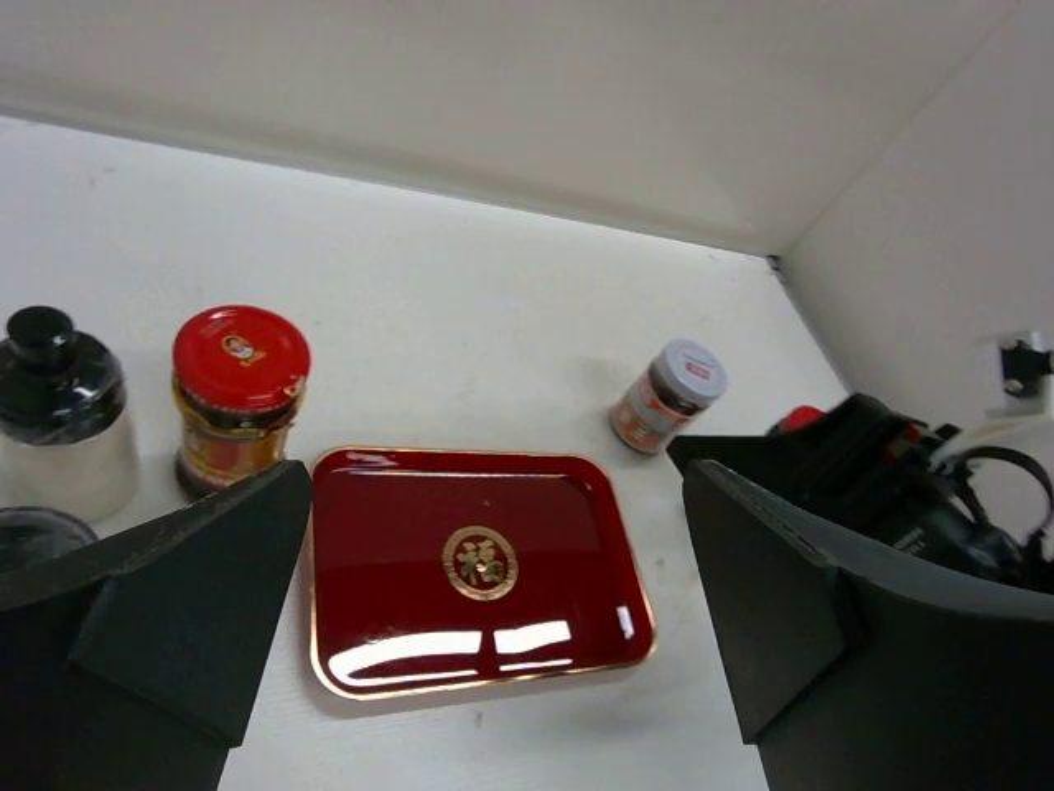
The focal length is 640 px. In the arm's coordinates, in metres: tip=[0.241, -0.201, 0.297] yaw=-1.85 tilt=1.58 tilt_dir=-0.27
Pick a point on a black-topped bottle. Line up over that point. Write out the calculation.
Black-topped bottle: at (68, 445)
Where the gripper would land: (297, 744)
Error right in the picture ≈ -0.147 m
Error up in the picture ≈ 0.102 m
Picture right, in the arm's axes = (cos(yaw), sin(yaw)) = (cos(-1.85), sin(-1.85)) = (-0.276, -0.961)
Picture up, in the arm's axes = (-sin(yaw), cos(yaw)) = (0.961, -0.276)
Move = error right × picture right + error up × picture up = -0.147 × (-0.276, -0.961) + 0.102 × (0.961, -0.276) = (0.139, 0.113) m
Goal = tip + move = (0.241, -0.201) + (0.139, 0.113) = (0.380, -0.088) m
Distance to move = √(0.139² + 0.113²) = 0.179 m
Lined up before moving (within 0.02 m)? 0.179 ≥ 0.02, so no
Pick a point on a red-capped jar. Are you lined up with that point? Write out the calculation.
Red-capped jar: at (239, 358)
Where the gripper would land: (297, 744)
Error right in the picture ≈ -0.081 m
Error up in the picture ≈ 0.140 m
Picture right, in the arm's axes = (cos(yaw), sin(yaw)) = (cos(-1.85), sin(-1.85)) = (-0.276, -0.961)
Picture up, in the arm's axes = (-sin(yaw), cos(yaw)) = (0.961, -0.276)
Move = error right × picture right + error up × picture up = -0.081 × (-0.276, -0.961) + 0.140 × (0.961, -0.276) = (0.157, 0.039) m
Goal = tip + move = (0.241, -0.201) + (0.157, 0.039) = (0.398, -0.162) m
Distance to move = √(0.157² + 0.039²) = 0.162 m
Lined up (within 0.02 m)? 0.162 ≥ 0.02, so no
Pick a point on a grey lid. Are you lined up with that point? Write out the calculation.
Grey lid: at (689, 369)
Where the gripper would land: (297, 744)
Error right in the picture ≈ 0.238 m
Error up in the picture ≈ 0.279 m
Picture right, in the arm's axes = (cos(yaw), sin(yaw)) = (cos(-1.85), sin(-1.85)) = (-0.276, -0.961)
Picture up, in the arm's axes = (-sin(yaw), cos(yaw)) = (0.961, -0.276)
Move = error right × picture right + error up × picture up = 0.238 × (-0.276, -0.961) + 0.279 × (0.961, -0.276) = (0.202, -0.306) m
Goal = tip + move = (0.241, -0.201) + (0.202, -0.306) = (0.443, -0.507) m
Distance to move = √(0.202² + (-0.306)²) = 0.367 m
Lined up (within 0.02 m)? 0.367 ≥ 0.02, so no
